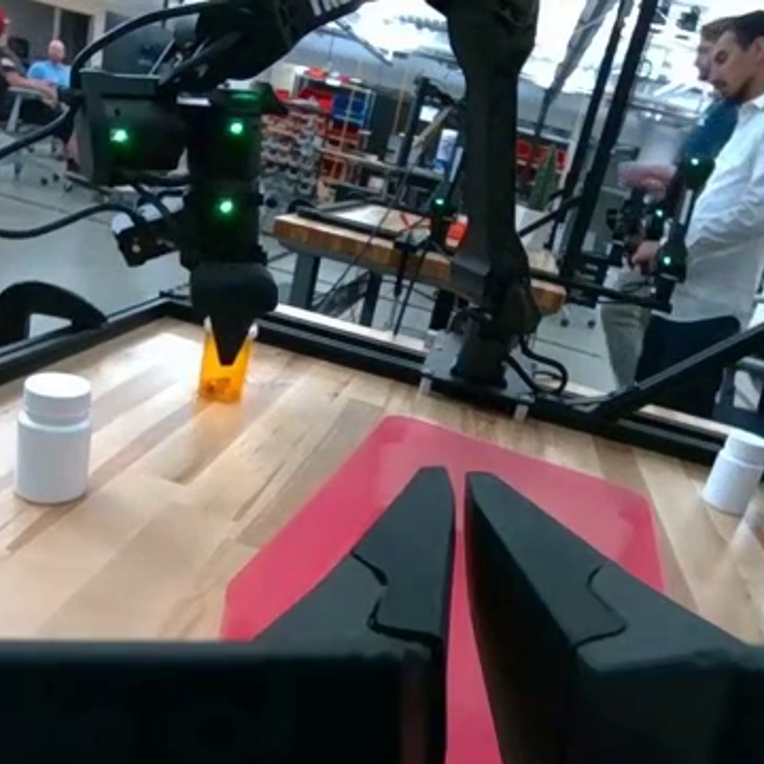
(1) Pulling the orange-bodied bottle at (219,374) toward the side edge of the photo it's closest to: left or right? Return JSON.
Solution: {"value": "left"}
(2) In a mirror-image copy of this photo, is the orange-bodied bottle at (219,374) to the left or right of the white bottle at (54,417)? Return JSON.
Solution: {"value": "left"}
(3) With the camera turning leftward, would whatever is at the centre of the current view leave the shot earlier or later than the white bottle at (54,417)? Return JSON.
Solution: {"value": "earlier"}
